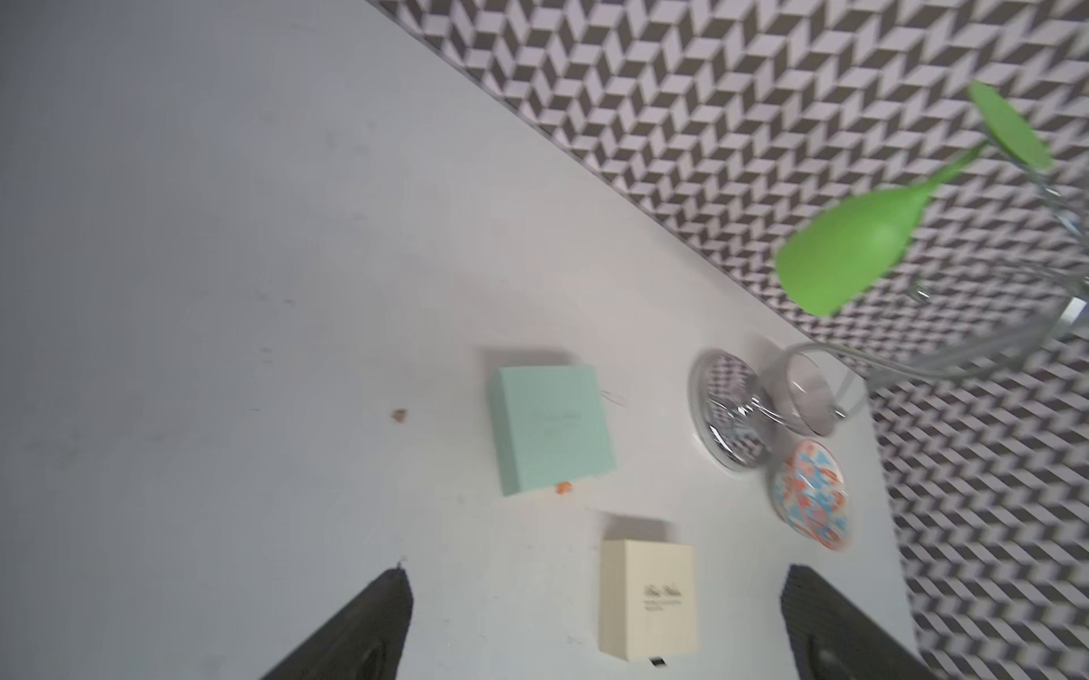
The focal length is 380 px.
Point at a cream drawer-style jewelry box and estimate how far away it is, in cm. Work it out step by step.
Pixel: (648, 601)
Edges: (599, 600), (695, 603)
Apparent size = √((695 − 599)² + (603 − 600)²) = 96 px
Real size ≈ 9.0 cm
Distance = focal length × real size / apparent size = 380 × 9.0 / 96 = 35.6 cm
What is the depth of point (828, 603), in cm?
7.5
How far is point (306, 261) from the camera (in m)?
0.31
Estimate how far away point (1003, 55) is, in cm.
39.3
